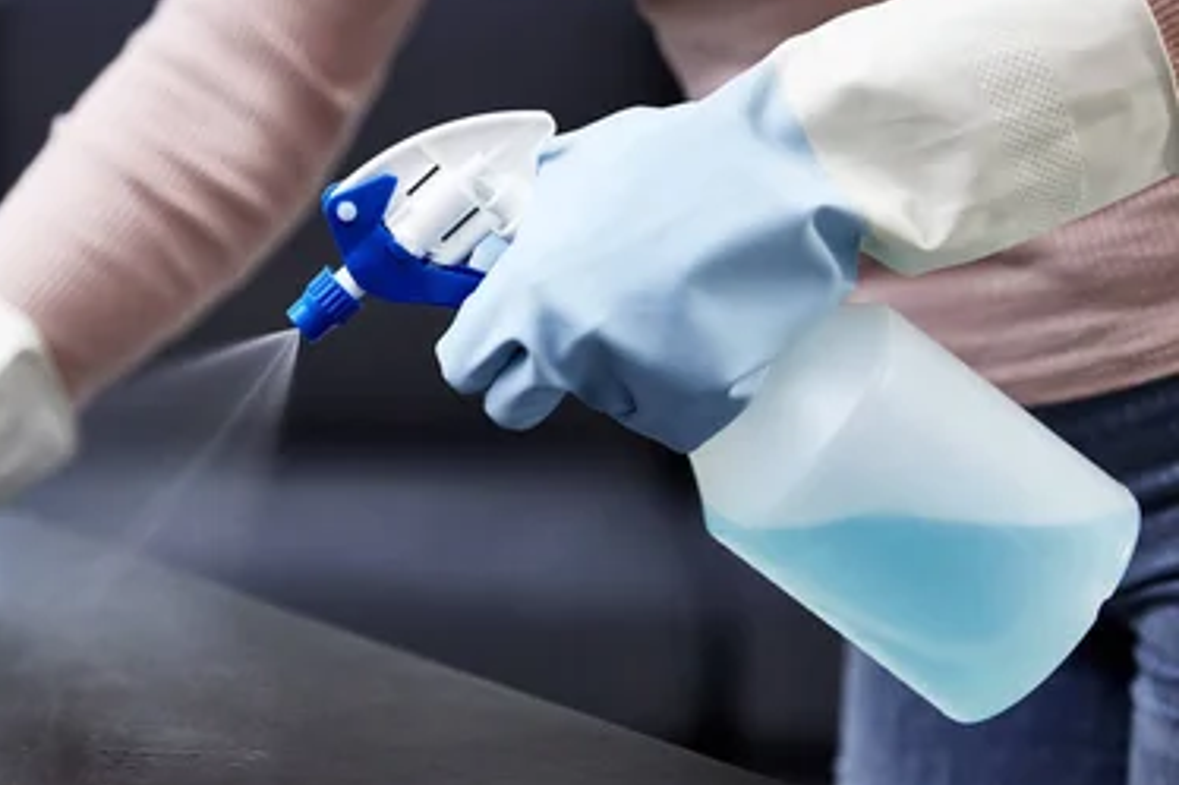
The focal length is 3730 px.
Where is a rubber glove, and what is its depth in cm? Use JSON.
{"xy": [818, 187], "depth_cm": 103.4}
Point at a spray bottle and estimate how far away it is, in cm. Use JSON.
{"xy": [811, 446], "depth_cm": 104.7}
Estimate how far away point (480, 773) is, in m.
1.109
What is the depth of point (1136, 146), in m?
1.059
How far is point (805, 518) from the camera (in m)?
1.056
